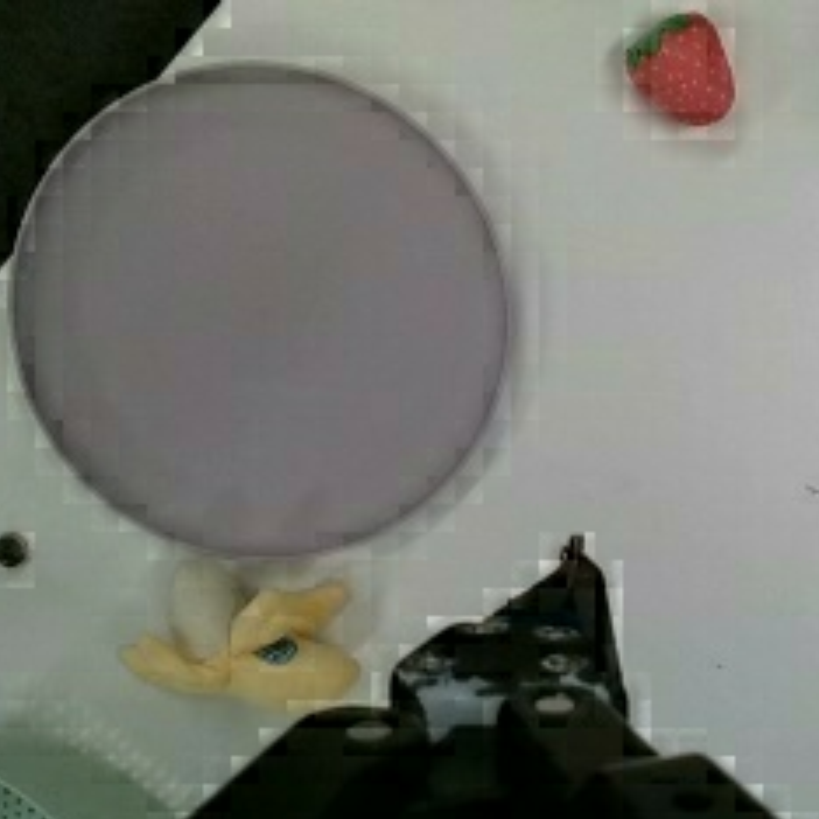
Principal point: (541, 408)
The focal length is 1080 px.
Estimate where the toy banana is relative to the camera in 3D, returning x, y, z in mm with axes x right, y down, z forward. (-137, 105, 495)
